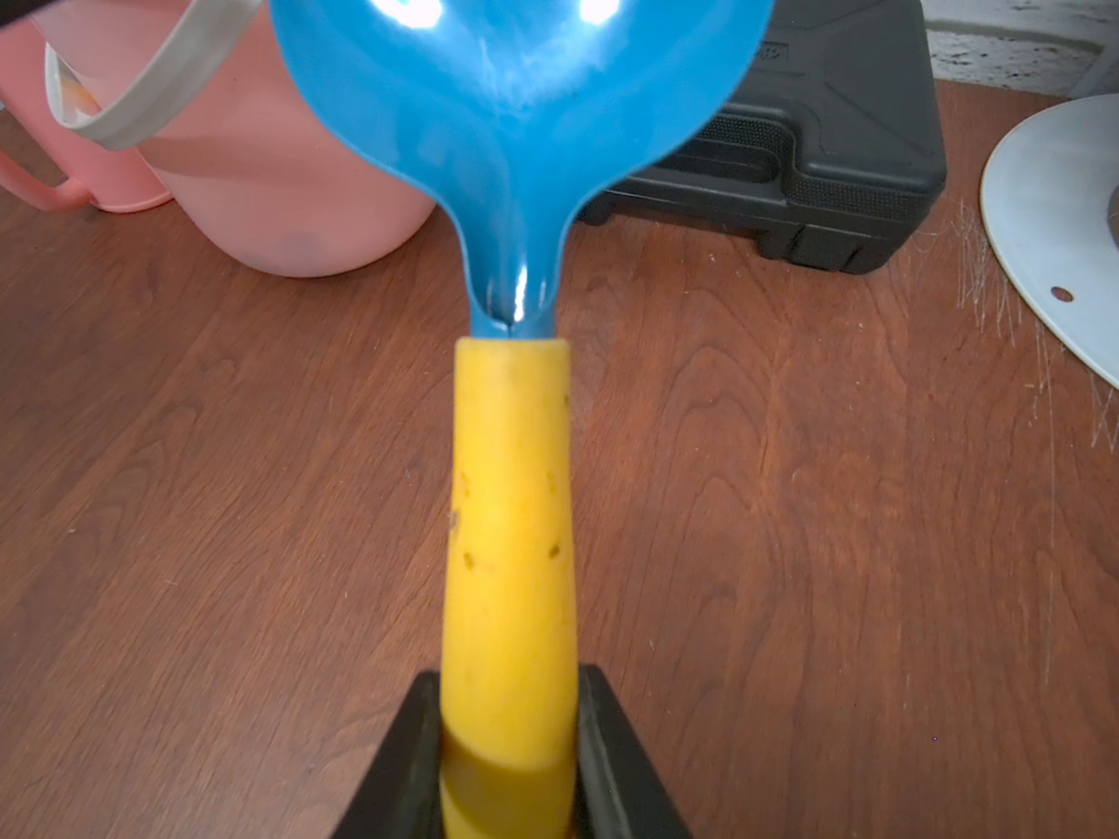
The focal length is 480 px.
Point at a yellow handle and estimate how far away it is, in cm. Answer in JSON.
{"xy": [508, 669], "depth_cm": 6.5}
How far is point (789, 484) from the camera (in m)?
0.233
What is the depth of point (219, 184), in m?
0.244
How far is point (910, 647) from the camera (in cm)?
19.9
